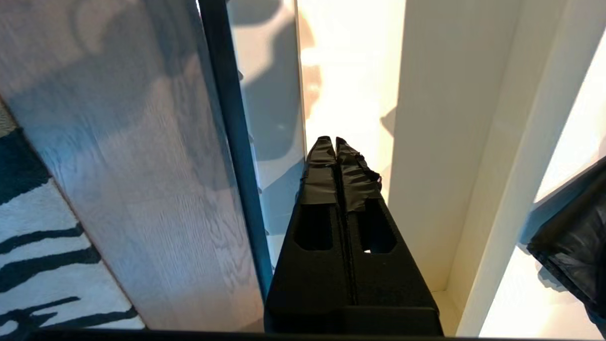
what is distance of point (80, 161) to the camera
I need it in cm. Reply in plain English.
Point (80, 161) appears at a camera distance of 52 cm.

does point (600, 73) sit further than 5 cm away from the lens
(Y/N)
Y.

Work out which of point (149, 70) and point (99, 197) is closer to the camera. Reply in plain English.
Between point (99, 197) and point (149, 70), the nearer to the camera turns out to be point (149, 70).

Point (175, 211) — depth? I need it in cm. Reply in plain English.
From the viewpoint of this photo, point (175, 211) is 61 cm away.

